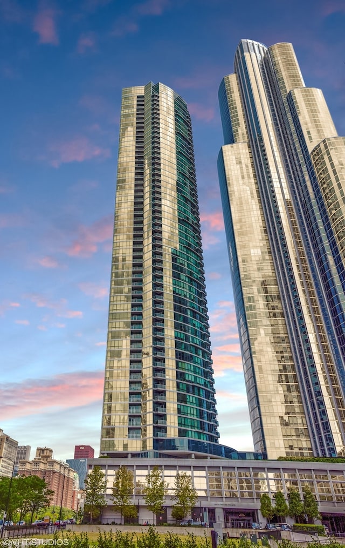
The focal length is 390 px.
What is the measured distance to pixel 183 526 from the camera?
69.2 metres

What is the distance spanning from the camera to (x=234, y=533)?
6281cm

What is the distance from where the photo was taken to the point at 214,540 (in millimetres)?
32062

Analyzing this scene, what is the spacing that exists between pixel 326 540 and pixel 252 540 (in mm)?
7162

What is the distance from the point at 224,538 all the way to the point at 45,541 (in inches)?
647

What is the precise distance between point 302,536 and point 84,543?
44970 millimetres

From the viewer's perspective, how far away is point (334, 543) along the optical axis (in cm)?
2550

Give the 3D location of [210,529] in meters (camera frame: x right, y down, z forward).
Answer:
(6.29, 42.23, 64.25)

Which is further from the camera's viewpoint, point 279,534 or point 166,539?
point 279,534

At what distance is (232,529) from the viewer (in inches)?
2483

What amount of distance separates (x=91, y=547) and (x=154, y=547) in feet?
26.2

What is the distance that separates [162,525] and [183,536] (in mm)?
15551

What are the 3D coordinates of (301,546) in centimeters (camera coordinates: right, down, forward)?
(1462, 3090, 4412)

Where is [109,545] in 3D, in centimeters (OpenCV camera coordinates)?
(-386, 1663, 2384)

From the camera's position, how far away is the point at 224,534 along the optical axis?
56.2 meters

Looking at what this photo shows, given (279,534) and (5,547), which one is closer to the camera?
(5,547)

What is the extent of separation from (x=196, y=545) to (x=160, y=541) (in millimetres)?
2703

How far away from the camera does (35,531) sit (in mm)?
76062

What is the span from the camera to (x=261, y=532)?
57.5m

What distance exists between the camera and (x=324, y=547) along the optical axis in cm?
2472
